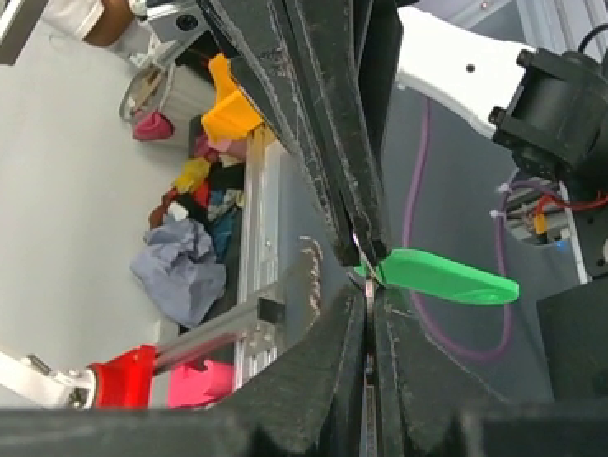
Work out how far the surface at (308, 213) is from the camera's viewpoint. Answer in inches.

approx. 34.3 in

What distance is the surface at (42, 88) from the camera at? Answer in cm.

approx. 271.1 cm

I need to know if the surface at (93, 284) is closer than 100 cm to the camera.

no

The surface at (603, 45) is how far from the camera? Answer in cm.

approx. 59.1 cm

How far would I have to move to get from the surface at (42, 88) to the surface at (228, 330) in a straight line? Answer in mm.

approx. 2162 mm

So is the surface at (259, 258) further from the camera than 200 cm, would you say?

no

